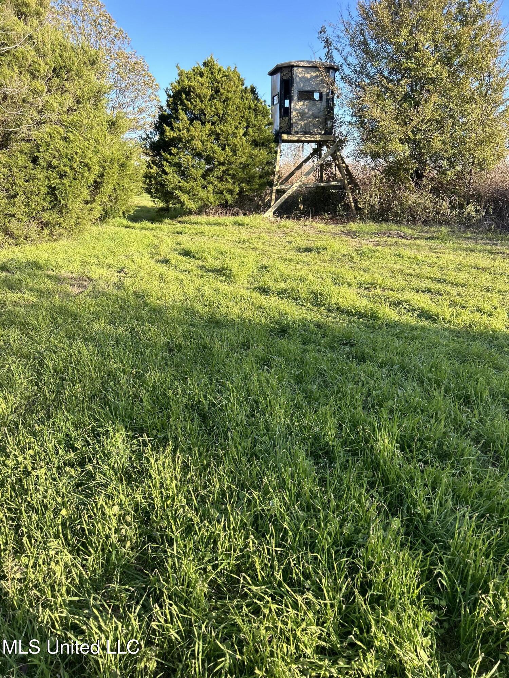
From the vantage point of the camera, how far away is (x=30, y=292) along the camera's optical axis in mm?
4305

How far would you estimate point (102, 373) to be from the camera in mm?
2508

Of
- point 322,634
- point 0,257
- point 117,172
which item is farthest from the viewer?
point 117,172

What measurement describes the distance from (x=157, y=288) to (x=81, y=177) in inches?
198

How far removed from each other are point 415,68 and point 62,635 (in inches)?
531

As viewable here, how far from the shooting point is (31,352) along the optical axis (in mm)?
2828

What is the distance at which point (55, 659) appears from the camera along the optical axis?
104cm

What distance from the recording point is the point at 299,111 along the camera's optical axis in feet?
39.6

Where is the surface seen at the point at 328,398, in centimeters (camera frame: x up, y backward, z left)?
(-38, -221, -47)

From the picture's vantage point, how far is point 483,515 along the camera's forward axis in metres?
1.45

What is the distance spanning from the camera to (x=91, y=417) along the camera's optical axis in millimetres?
2074

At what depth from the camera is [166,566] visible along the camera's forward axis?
1.23m

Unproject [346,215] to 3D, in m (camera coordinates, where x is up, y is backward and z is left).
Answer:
(4.48, -12.56, -3.32)

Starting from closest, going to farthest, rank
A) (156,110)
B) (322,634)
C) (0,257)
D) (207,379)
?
(322,634)
(207,379)
(0,257)
(156,110)

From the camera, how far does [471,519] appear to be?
142 cm

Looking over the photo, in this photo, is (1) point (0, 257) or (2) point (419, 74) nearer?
(1) point (0, 257)

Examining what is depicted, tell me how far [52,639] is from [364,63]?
14460 millimetres

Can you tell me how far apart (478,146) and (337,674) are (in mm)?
12558

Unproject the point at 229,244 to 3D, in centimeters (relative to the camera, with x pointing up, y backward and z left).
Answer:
(214, -789, 57)

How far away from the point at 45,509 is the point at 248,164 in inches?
515

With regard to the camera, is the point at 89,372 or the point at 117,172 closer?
the point at 89,372

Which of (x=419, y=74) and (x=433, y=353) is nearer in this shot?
(x=433, y=353)

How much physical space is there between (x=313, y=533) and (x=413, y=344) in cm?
209
